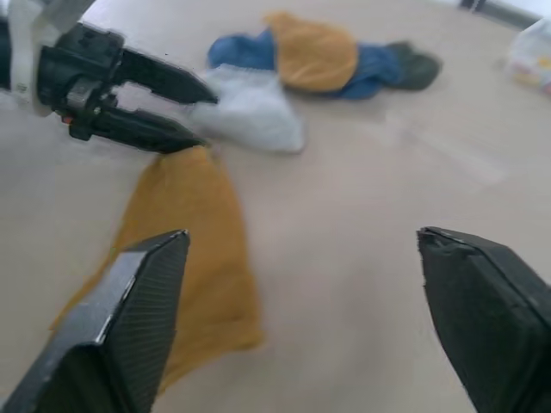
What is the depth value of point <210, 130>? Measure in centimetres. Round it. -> Looks like 27cm.
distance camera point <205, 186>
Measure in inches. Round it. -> Maybe 9in.
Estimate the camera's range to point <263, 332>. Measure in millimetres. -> Around 162mm.
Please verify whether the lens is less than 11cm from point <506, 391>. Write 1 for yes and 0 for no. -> 1
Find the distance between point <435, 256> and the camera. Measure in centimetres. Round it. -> It's roughly 9cm from the lens.
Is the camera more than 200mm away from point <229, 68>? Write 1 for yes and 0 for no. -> 1
